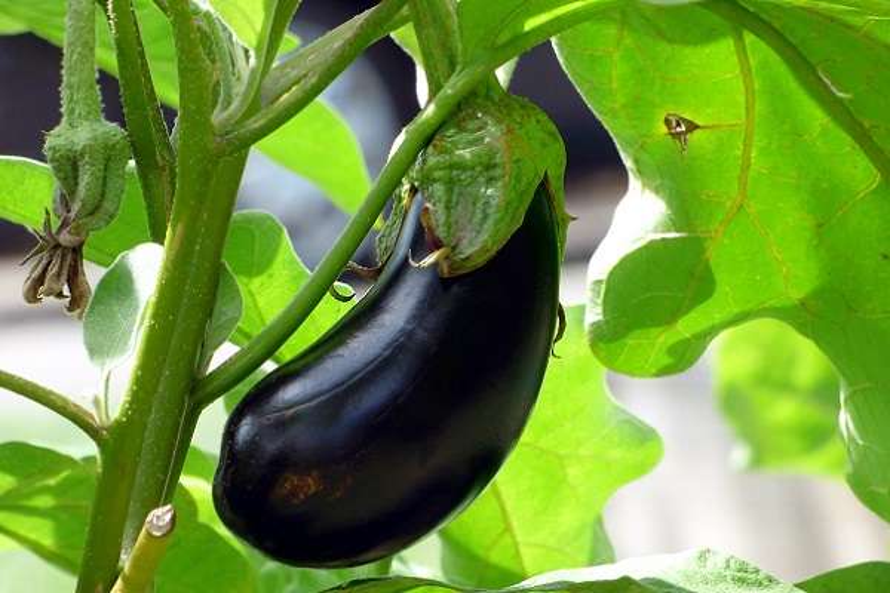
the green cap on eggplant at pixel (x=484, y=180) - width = 5.8 centimeters.
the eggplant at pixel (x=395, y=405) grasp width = 7.2 centimeters.
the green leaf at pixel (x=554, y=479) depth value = 126.0 centimeters.
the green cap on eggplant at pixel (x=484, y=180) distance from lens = 98.0 centimeters.
